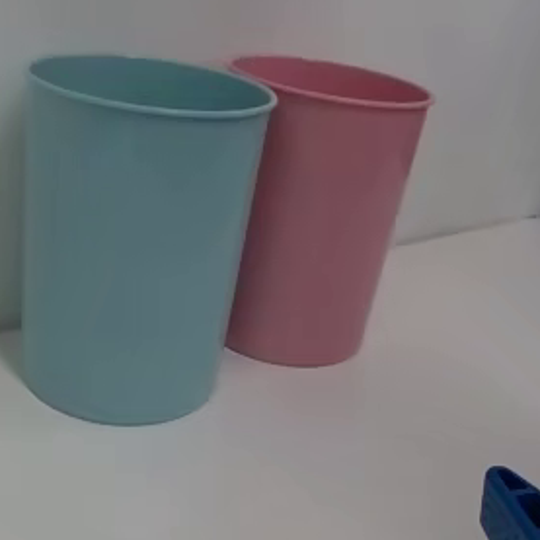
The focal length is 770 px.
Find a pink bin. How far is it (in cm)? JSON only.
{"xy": [326, 211], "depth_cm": 56.5}
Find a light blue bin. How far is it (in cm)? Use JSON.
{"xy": [143, 238], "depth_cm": 46.3}
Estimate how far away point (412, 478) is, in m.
0.505
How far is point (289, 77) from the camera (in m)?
0.662
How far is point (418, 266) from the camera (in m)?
0.850
